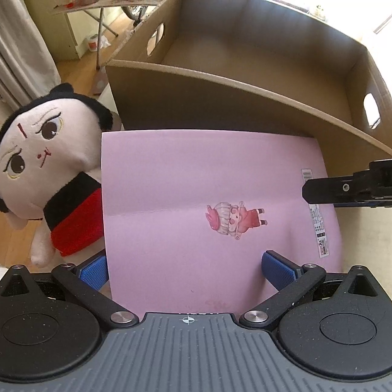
Prompt: For this image, is the camera closer to the pink notebook at x=204, y=193 or not, when compared with point x=122, y=316?
A. No
B. Yes
Response: A. No

Prompt: For this image, is the camera closer to point x=184, y=334 or not, when compared with point x=141, y=162?
A. No
B. Yes
Response: B. Yes

Prompt: For this image, is the camera closer to point x=114, y=282 or not, when compared with point x=365, y=287?
A. No
B. Yes
Response: A. No

Prompt: For this image, is the camera closer to point x=312, y=281 or not, when compared with point x=179, y=201?
A. Yes
B. No
Response: A. Yes

Prompt: dist the pink notebook at x=204, y=193 to point x=141, y=162?
A. 0.041 metres
B. 0.019 metres
Response: A. 0.041 metres

